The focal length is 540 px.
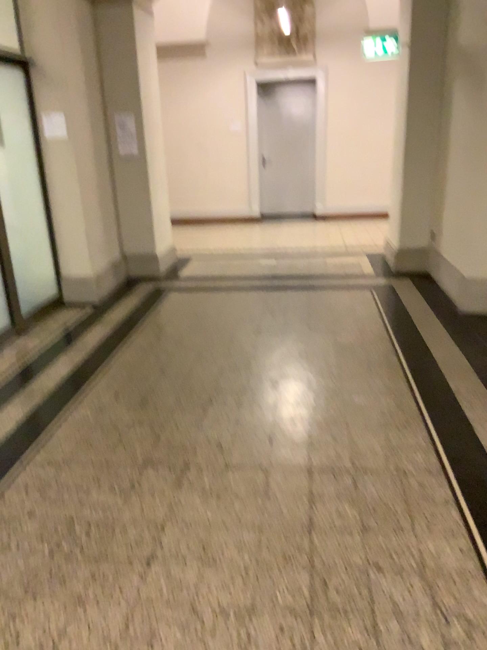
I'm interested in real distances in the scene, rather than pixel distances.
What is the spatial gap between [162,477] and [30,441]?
0.89 meters

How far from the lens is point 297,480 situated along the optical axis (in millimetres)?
2559

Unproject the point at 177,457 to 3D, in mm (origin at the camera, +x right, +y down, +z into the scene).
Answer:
(-335, 717, 2791)

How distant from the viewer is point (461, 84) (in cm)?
475

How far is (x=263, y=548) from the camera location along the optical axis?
2.13 m

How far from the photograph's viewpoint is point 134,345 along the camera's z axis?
174 inches

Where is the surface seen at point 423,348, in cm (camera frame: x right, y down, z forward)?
(136, 22, 406)

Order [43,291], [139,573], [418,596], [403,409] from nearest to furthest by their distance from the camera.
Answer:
1. [418,596]
2. [139,573]
3. [403,409]
4. [43,291]

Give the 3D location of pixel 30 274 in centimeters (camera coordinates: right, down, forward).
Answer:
(-182, -37, 465)

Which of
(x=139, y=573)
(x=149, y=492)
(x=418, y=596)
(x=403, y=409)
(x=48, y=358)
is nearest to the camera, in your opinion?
(x=418, y=596)

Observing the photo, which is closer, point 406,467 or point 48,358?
point 406,467

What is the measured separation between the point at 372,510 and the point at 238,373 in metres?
1.64

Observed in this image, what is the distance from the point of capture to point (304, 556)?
2084 mm

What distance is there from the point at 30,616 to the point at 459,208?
4.51 meters

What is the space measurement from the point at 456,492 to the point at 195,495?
1.17 m

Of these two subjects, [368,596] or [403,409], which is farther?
[403,409]

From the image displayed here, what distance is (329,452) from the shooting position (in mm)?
2773

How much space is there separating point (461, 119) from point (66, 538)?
455 cm

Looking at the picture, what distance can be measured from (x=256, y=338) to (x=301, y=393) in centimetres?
111

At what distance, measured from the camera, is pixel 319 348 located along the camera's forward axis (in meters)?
4.17

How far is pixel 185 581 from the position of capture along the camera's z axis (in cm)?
198

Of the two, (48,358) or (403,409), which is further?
(48,358)

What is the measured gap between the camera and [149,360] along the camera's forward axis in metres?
4.09
